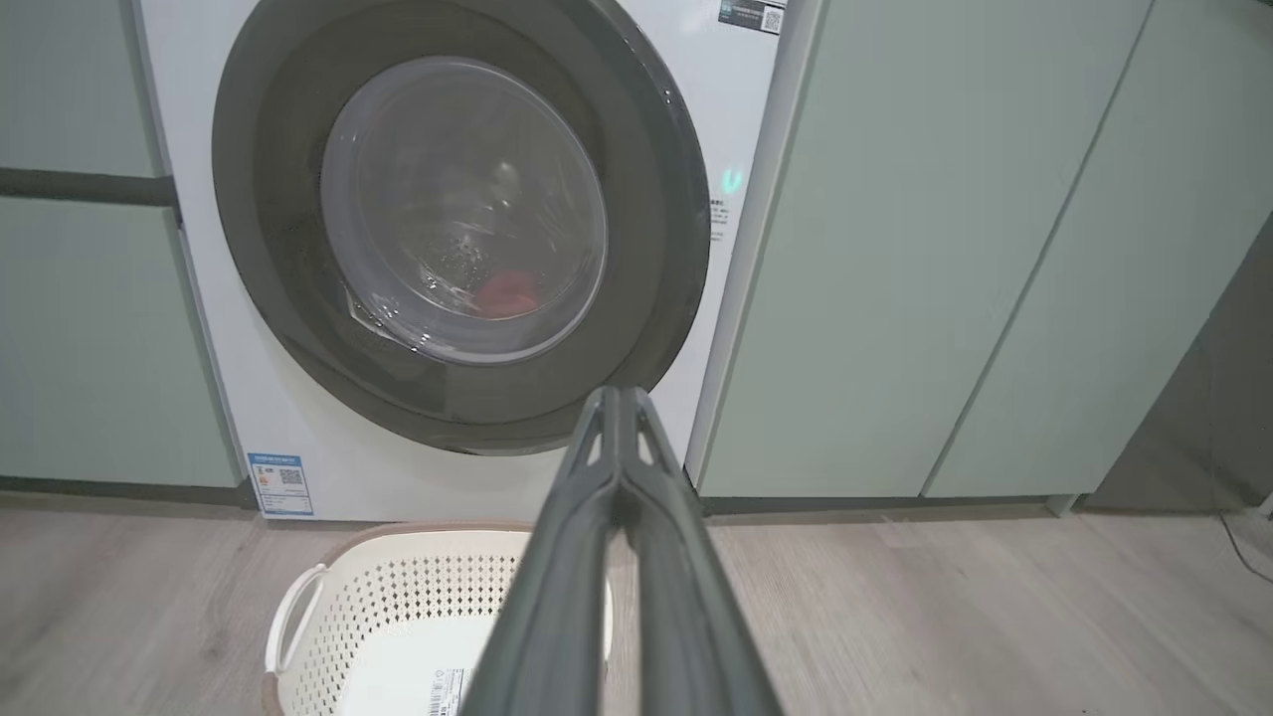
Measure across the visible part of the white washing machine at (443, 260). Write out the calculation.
True size ≈ 61.5 cm
Endpoints: (190, 260), (729, 260)
Size in the image = 729 − 190 = 539 px
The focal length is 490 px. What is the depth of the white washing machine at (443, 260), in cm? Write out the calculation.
Distance from the camera = focal length × true size / size in the image = 490 × 61.5 / 539 = 55.9 cm
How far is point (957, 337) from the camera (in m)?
0.722
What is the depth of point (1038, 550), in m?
0.909
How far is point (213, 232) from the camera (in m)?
0.515
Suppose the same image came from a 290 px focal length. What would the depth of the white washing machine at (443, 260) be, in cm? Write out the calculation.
Distance from the camera = focal length × true size / size in the image = 290 × 61.5 / 539 = 33.1 cm
